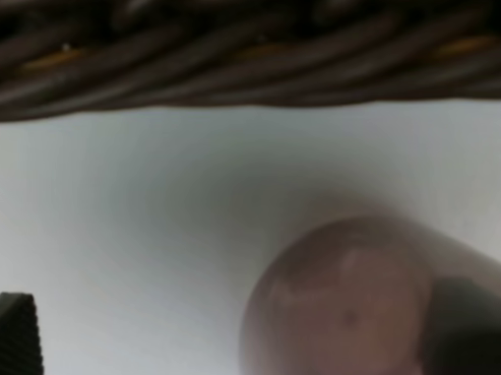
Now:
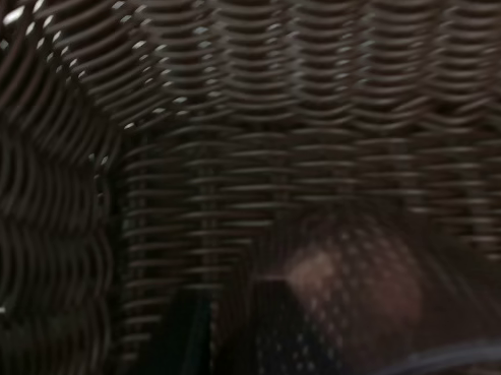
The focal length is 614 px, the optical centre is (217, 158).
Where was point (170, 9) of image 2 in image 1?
out of view
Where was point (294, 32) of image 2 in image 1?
out of view
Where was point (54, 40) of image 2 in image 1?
out of view
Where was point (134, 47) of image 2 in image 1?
out of view
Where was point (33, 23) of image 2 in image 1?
out of view
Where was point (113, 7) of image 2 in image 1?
out of view
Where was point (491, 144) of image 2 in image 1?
out of view
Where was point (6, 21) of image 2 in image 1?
out of view
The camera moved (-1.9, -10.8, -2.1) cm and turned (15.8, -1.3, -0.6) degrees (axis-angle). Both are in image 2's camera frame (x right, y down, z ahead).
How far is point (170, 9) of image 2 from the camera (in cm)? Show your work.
In image 1: out of view, so can't triangulate
Depth by eye ≈ 16.8 cm
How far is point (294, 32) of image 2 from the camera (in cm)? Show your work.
In image 1: out of view, so can't triangulate
Depth by eye ≈ 17.5 cm
